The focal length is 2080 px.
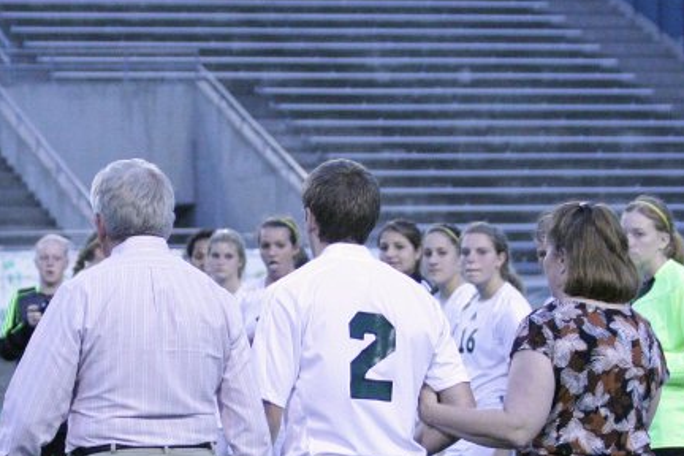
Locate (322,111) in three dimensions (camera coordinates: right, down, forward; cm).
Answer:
(-30, -175, 3147)

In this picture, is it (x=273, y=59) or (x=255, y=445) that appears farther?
(x=273, y=59)

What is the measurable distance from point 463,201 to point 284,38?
16.3ft

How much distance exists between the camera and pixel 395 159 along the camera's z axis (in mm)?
30692

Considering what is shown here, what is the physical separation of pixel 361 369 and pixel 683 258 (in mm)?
3106

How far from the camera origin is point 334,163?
19.4 feet

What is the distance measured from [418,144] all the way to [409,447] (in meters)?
25.7

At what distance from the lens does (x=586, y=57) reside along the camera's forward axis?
34.7 meters

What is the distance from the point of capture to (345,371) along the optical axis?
18.6ft

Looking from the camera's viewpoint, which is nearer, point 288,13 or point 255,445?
point 255,445

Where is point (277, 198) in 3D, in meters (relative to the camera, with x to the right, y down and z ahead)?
(-0.87, -0.40, 28.47)

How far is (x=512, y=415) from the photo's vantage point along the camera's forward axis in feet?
18.1

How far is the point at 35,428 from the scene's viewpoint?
531 cm

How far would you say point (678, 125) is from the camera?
1304 inches

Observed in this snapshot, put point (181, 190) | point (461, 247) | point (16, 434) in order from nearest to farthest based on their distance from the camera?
point (16, 434) → point (461, 247) → point (181, 190)

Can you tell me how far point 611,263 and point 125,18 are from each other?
27443 mm

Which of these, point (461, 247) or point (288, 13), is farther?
point (288, 13)

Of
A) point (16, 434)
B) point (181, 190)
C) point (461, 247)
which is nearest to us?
point (16, 434)

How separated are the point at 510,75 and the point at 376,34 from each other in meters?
2.27

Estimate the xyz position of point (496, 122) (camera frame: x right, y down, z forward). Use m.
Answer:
(2.35, -1.61, 32.23)

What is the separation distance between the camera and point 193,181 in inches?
1217

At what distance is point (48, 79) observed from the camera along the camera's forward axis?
99.7 ft

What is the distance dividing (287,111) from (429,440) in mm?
24694
